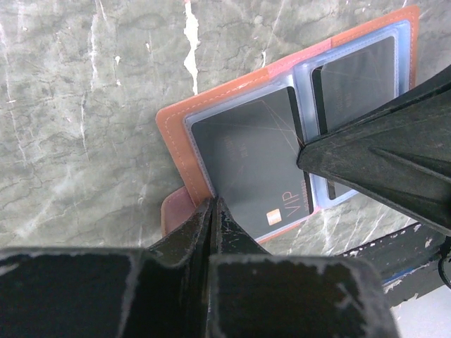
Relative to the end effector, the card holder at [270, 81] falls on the right.
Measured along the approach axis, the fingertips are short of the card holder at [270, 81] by 4 centimetres.
